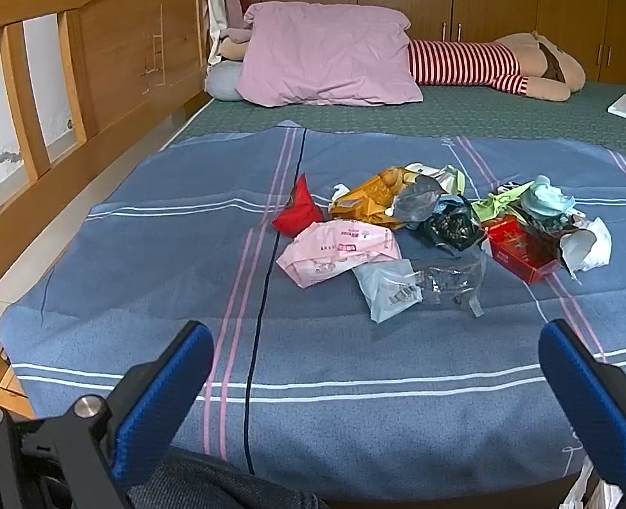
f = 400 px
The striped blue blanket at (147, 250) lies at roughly 487mm from the camera.
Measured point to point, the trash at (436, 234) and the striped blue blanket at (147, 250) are 364mm apart.
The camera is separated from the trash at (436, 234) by 437mm.
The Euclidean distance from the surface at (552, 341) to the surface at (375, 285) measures 286mm.
